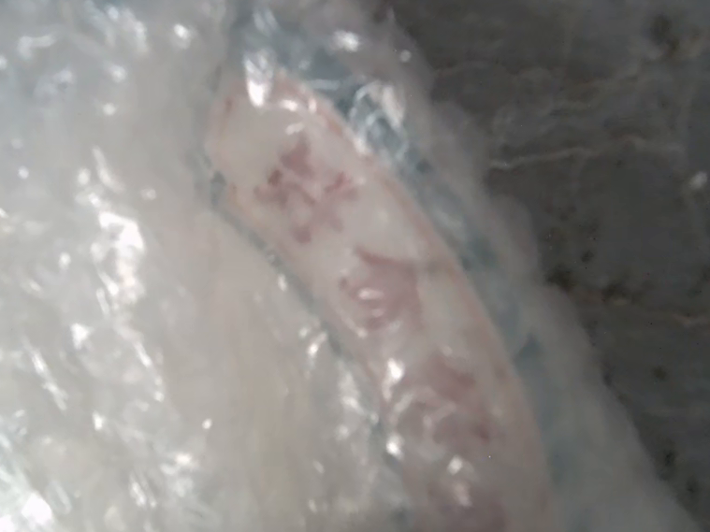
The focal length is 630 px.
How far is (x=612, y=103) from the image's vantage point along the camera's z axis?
83 mm

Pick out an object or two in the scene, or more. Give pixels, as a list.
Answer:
- dinner plate [398, 341]

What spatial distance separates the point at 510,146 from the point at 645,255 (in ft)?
0.071

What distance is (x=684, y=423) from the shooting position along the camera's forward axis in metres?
0.087

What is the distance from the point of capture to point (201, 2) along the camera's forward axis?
7.9 centimetres

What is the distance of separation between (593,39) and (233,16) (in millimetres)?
45

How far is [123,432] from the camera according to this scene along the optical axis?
0.274 feet

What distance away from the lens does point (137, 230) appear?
0.079m

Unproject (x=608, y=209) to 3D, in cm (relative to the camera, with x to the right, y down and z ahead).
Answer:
(3.2, -0.7, 8.5)

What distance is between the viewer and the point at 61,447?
8.5cm

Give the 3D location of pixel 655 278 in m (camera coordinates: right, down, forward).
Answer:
(0.038, 0.002, 0.085)

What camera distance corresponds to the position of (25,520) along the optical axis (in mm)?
87

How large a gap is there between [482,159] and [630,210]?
0.019 meters

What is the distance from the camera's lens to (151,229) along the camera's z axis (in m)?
0.079
